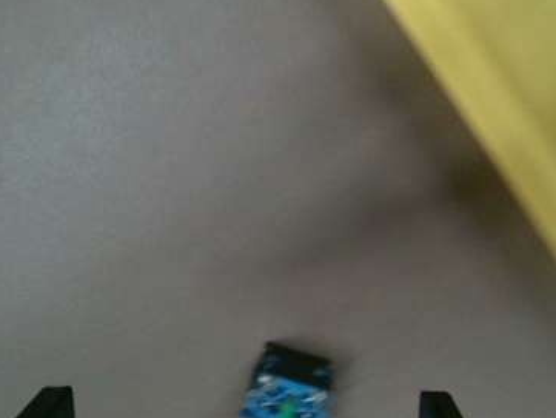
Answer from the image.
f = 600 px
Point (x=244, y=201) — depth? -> 26.7 centimetres
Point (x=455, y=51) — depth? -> 21.4 centimetres
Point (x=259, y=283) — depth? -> 27.6 centimetres
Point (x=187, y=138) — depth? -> 26.1 centimetres
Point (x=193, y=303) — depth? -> 28.1 centimetres
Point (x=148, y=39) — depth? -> 25.2 centimetres
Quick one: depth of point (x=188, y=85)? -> 25.5 centimetres
